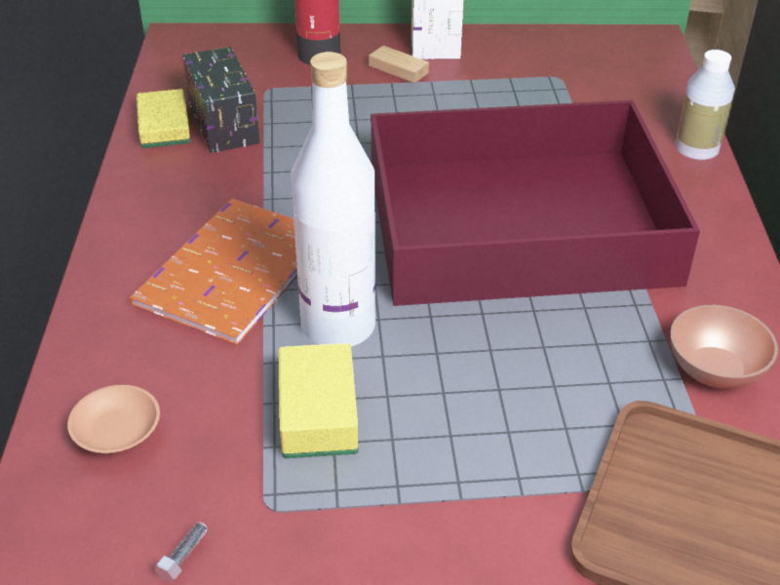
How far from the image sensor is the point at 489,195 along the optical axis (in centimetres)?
126.7

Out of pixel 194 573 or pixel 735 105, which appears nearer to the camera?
pixel 194 573

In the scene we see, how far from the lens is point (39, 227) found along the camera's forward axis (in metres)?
2.313

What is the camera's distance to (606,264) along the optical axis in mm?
1120

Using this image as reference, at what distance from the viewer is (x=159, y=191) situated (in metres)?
1.279

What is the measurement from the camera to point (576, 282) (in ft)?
3.712

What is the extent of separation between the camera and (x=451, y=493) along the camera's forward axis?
3.103 ft

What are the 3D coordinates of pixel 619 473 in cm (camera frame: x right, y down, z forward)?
(20.4, 16.0, 96.0)

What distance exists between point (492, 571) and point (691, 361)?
1.045ft

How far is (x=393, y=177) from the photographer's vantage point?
1.292 meters

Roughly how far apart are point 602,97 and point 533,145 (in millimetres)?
185

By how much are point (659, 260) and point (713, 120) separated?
26.7 centimetres

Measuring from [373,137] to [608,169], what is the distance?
29.3cm

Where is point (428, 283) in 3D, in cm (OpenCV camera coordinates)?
(4.0, -1.0, 111.1)

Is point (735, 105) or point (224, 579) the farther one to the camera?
point (735, 105)

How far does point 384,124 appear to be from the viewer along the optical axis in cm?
126.9

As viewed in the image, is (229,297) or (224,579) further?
(229,297)
